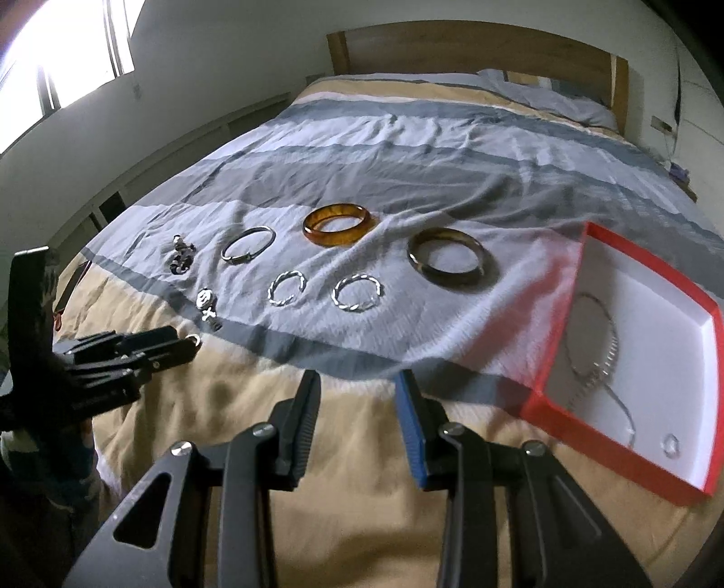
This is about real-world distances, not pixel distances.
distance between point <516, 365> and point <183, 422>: 24 cm
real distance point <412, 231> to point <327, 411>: 19 cm
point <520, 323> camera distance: 18 cm
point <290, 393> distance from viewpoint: 17 cm
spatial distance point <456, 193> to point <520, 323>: 20 cm
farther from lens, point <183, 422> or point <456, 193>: Point <456, 193>
